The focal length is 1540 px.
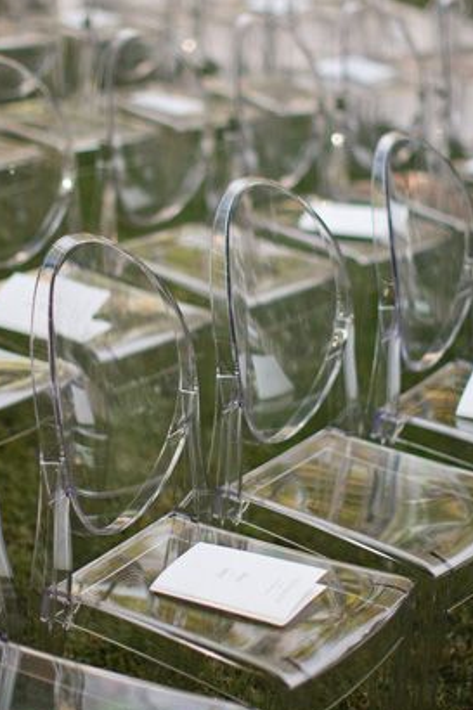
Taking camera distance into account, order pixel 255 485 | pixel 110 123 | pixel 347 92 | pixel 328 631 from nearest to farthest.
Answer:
1. pixel 328 631
2. pixel 255 485
3. pixel 110 123
4. pixel 347 92

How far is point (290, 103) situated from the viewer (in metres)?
4.64

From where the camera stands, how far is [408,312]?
313 cm

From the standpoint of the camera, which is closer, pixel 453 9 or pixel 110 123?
pixel 110 123

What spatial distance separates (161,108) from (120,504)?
2.03 m

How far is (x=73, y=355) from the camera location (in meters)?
2.66

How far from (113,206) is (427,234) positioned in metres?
1.08

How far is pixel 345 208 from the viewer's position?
4003mm

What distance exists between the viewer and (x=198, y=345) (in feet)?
11.6

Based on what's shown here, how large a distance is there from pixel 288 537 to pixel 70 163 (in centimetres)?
130

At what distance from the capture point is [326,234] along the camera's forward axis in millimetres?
2910

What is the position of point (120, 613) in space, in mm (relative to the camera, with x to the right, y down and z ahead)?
(-175, 389, 2323)

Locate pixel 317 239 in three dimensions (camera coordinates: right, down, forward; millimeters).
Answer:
(161, -228, 3038)

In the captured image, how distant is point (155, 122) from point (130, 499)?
6.09 feet

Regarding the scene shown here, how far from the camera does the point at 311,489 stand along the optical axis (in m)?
2.77

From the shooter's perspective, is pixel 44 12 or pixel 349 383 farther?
pixel 44 12

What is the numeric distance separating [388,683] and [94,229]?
7.81 ft

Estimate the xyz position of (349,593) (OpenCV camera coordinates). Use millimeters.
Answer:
(176, 372, 2417)

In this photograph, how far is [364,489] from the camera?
2.77 m

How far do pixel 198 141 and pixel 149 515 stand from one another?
182 centimetres

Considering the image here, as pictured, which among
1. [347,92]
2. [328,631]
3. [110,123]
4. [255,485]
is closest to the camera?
[328,631]

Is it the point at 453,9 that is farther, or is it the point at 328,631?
the point at 453,9

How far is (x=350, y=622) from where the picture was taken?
7.67 ft
